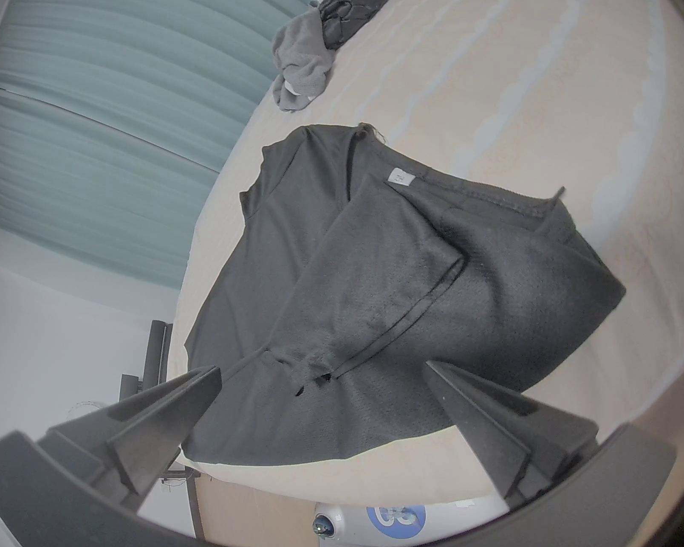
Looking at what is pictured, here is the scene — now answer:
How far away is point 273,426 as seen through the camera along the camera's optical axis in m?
0.168

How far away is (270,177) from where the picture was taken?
1.078ft

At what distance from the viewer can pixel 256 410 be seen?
7.62 inches

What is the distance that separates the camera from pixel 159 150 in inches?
44.66

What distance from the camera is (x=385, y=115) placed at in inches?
6.86

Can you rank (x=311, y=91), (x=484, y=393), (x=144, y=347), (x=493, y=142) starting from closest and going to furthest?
1. (x=484, y=393)
2. (x=493, y=142)
3. (x=311, y=91)
4. (x=144, y=347)

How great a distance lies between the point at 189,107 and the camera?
1015mm

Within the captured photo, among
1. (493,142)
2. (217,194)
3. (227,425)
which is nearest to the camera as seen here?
(493,142)

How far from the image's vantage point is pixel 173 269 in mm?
2039

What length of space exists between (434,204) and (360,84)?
0.733 ft

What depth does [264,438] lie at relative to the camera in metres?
0.172

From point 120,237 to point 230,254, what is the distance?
221.6cm

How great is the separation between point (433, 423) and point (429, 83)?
0.234m

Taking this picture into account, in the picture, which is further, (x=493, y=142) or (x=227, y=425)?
(x=227, y=425)

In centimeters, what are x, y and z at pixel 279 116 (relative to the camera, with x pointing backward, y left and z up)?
(-45.9, 14.9, 39.6)

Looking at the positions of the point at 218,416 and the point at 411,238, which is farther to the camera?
the point at 218,416

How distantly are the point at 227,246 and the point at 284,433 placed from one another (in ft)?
1.332

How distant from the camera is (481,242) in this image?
3.78 inches

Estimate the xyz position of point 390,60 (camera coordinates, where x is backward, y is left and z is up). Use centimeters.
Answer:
(-18.7, -6.4, 24.3)

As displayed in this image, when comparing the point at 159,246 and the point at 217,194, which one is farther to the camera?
the point at 159,246

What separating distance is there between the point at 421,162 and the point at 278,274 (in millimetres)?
172

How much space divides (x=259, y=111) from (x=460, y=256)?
1.099 metres

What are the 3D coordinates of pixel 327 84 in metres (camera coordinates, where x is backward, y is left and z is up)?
(-0.296, 0.016, 0.318)
